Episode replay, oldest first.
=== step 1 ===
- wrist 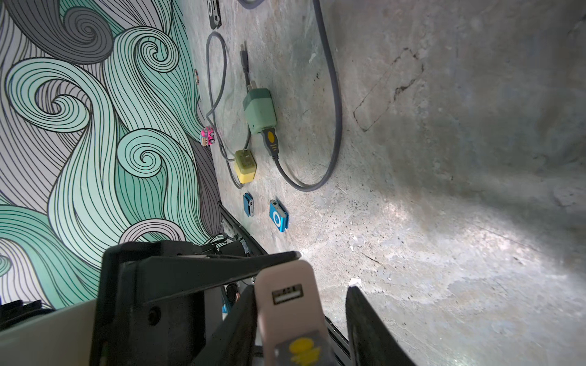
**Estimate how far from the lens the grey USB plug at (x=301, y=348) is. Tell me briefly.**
77 mm or so.

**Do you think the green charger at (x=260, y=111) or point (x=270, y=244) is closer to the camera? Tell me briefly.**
The green charger at (x=260, y=111), I think.

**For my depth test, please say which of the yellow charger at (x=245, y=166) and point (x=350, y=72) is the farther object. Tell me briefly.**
Farther: the yellow charger at (x=245, y=166)

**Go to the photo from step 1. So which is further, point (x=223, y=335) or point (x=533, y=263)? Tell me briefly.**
Point (x=533, y=263).

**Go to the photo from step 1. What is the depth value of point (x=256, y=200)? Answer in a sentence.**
Point (x=256, y=200) sits about 397 mm away.

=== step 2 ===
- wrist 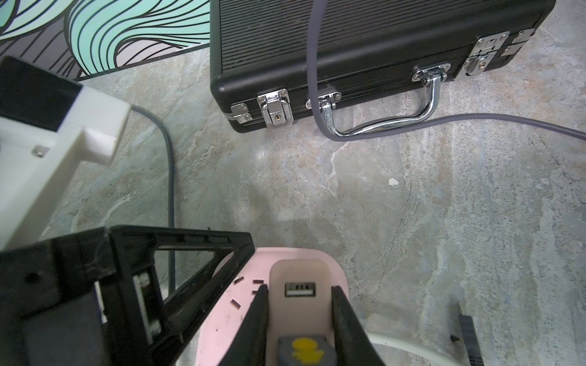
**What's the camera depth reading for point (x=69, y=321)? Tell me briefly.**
Maybe 68 mm.

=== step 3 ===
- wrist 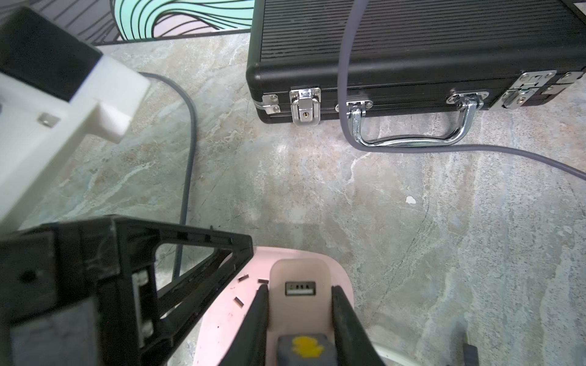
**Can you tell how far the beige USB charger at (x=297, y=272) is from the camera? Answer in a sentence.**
The depth is 88 mm.

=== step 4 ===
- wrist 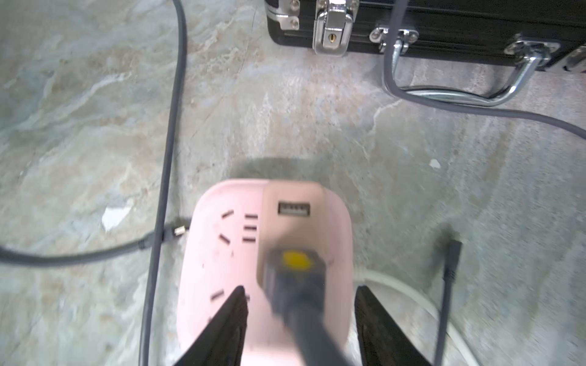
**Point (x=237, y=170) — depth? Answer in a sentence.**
Point (x=237, y=170) sits about 163 mm away.

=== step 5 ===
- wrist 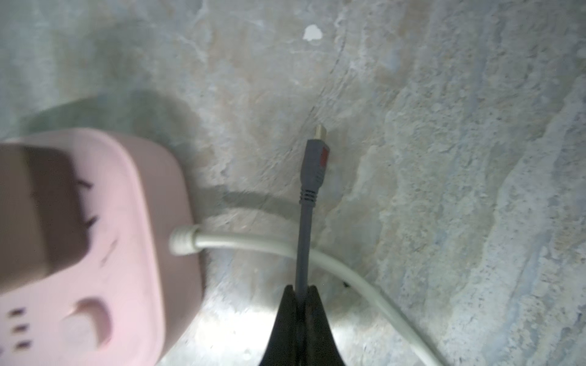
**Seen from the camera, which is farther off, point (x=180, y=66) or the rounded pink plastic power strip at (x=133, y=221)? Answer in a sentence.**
Point (x=180, y=66) is further.

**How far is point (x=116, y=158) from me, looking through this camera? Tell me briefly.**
Looks like 77 mm.

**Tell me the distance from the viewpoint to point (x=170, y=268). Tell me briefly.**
82 mm.

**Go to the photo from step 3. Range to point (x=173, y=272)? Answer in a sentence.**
The depth is 176 mm.

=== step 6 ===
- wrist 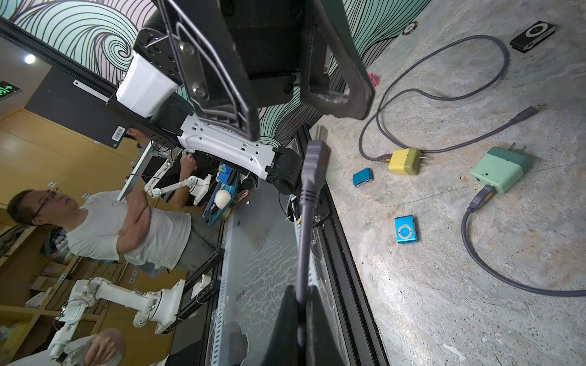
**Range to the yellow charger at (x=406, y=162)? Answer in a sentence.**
It's roughly 362 mm from the lens.

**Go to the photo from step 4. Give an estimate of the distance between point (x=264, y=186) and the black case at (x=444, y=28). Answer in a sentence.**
I'd say 168 mm.

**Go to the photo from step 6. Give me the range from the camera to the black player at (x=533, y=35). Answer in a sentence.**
That's 317 mm.

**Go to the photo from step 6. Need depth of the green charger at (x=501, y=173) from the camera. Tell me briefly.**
Roughly 260 mm.

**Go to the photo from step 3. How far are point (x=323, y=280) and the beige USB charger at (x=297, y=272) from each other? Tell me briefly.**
Looks like 11 mm.

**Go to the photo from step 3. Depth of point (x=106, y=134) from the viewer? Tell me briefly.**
Close to 101 mm.

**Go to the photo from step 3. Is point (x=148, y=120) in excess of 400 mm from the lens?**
no

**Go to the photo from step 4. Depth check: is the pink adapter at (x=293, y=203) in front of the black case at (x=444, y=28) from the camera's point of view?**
yes

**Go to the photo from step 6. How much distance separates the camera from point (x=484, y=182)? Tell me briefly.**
Roughly 277 mm.

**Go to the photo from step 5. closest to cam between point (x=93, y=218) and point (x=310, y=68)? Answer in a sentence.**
Point (x=93, y=218) is the nearer one.

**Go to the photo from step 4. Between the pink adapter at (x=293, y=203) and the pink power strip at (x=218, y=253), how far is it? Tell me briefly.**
Around 53 mm, point to point.

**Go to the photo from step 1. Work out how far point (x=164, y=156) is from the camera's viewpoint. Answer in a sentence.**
Point (x=164, y=156) sits about 663 mm away.

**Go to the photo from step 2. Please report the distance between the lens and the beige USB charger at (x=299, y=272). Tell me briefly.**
Approximately 85 mm.

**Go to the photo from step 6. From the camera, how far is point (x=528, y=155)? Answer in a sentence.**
That's 269 mm.

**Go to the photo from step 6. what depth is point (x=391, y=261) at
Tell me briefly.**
Roughly 333 mm from the viewpoint.

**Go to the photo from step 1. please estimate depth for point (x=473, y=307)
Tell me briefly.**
Around 122 mm.

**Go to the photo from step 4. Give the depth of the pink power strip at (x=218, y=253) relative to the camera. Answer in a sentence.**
I'd say 121 mm.

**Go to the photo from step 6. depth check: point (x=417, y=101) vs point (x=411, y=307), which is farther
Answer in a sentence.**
The more distant is point (x=417, y=101).

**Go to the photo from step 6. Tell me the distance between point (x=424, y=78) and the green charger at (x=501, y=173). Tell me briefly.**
About 277 mm, straight-line.

